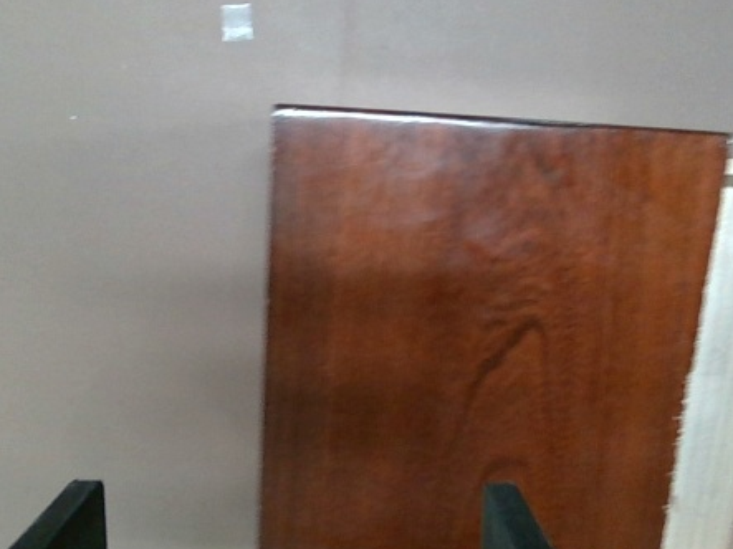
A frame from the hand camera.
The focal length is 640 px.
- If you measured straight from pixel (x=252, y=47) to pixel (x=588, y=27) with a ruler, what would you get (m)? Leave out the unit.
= 0.29
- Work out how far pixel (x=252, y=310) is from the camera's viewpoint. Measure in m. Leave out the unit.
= 0.59
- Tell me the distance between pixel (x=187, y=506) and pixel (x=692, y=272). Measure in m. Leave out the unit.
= 0.50
